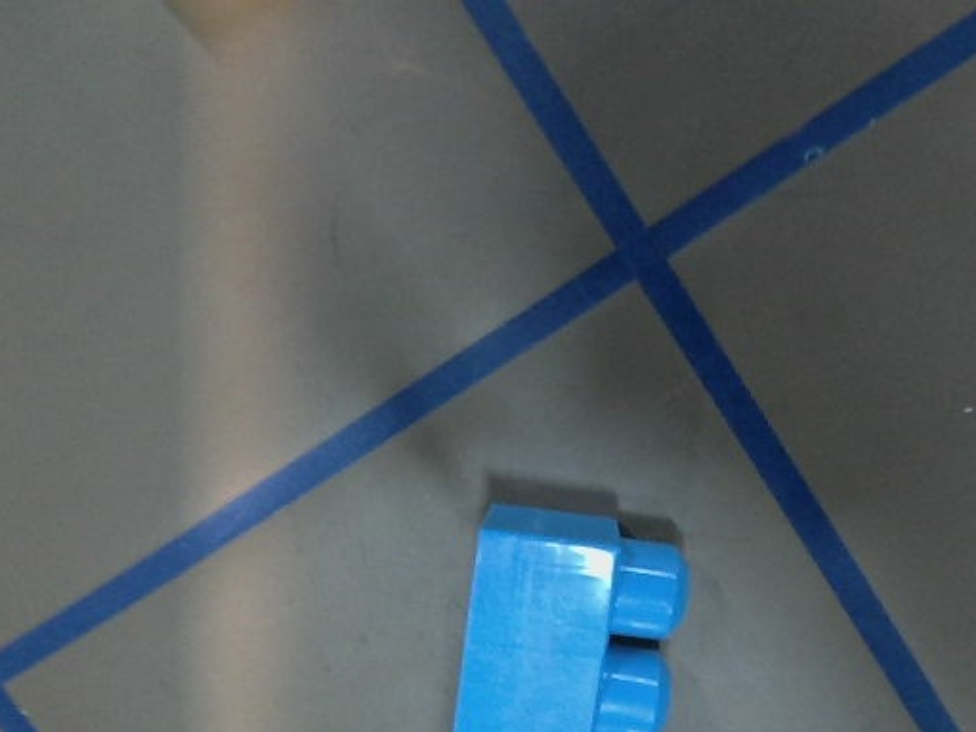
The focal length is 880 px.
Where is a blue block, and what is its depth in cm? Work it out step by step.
Location: (560, 706)
Edge pixels: (462, 676), (667, 703)
Size in pixels = sqrt((667 - 462)**2 + (703 - 676)**2) = 207 px
True size ~ 5.8 cm
Depth = focal length * true size / size in pixels = 880 * 5.8 / 207 = 24.7 cm
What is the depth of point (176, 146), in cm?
23.8
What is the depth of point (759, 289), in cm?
24.2
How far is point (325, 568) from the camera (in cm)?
25.8
